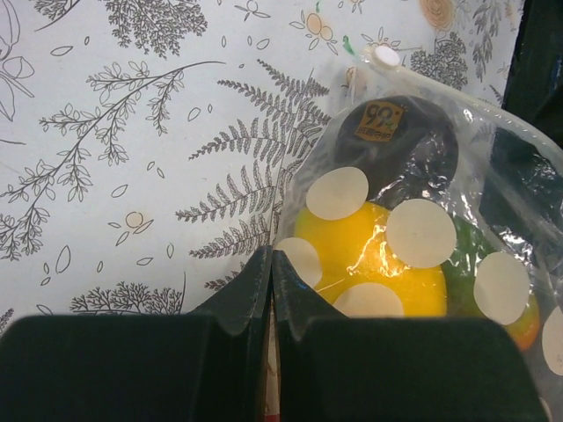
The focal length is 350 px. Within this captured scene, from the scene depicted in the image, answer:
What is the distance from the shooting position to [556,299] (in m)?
0.15

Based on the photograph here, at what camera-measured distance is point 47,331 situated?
32 millimetres

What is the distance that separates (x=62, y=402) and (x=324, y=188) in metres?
0.14

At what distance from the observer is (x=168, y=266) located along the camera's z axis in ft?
0.53

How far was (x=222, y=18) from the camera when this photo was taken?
17.9cm

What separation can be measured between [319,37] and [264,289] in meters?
0.17

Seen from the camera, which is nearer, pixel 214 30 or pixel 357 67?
pixel 214 30

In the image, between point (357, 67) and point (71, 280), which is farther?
point (357, 67)

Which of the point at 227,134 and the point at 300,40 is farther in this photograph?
the point at 300,40

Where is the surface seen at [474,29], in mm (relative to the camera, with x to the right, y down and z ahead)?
(171, -158, 292)

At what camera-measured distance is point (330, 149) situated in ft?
0.60

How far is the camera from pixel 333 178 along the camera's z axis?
16.6 cm

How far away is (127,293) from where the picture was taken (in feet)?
0.50

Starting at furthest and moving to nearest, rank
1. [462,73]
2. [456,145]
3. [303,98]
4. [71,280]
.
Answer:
[462,73] > [303,98] > [456,145] > [71,280]

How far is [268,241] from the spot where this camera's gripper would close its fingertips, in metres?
0.04

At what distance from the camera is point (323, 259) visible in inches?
5.91

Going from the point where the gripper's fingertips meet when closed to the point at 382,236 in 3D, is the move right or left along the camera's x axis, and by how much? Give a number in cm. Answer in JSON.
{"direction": "right", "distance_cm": 4.6}

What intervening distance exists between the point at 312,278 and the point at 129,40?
135 millimetres

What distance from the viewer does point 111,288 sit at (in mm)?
149

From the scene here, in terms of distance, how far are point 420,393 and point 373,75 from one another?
0.675 feet

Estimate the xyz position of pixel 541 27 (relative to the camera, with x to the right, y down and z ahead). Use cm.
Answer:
(27.3, -19.1, 34.9)

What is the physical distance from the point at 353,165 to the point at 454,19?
20.2 centimetres

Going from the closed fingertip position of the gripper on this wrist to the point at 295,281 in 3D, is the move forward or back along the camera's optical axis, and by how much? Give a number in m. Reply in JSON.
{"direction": "back", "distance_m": 0.047}

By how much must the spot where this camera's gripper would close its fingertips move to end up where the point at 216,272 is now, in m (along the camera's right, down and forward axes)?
(-0.027, 0.011, 0.023)

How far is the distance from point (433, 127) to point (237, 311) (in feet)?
0.45

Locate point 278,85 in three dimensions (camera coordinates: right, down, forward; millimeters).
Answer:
(2, -72, 194)

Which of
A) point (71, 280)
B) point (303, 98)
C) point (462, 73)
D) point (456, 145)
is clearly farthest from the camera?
point (462, 73)
